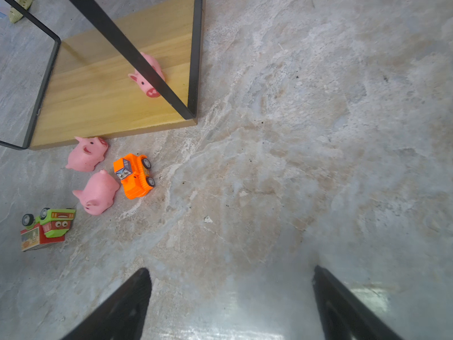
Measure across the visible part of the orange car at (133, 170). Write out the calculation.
Real span ≈ 4.7 cm
Opposite edges: (126, 155), (145, 194)
Span in pixels = sqrt((145 - 126)^2 + (194 - 155)^2) = 43 px
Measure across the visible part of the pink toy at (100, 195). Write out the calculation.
Real span ≈ 3.6 cm
Opposite edges: (88, 180), (109, 206)
Span in pixels = sqrt((109 - 88)^2 + (206 - 180)^2) = 33 px
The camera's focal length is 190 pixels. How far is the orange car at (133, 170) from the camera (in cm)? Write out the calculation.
Depth = focal length * real span / span in pixels = 190 * 4.7 / 43 = 20.8 cm
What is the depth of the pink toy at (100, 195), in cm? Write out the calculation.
Depth = focal length * real span / span in pixels = 190 * 3.6 / 33 = 20.7 cm
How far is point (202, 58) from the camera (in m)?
0.249
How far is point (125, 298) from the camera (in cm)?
7.3
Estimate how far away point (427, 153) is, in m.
0.151
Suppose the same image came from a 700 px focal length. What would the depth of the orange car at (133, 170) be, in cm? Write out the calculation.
Depth = focal length * real span / span in pixels = 700 * 4.7 / 43 = 76.5 cm
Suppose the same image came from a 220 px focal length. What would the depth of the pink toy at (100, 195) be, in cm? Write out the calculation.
Depth = focal length * real span / span in pixels = 220 * 3.6 / 33 = 24.0 cm
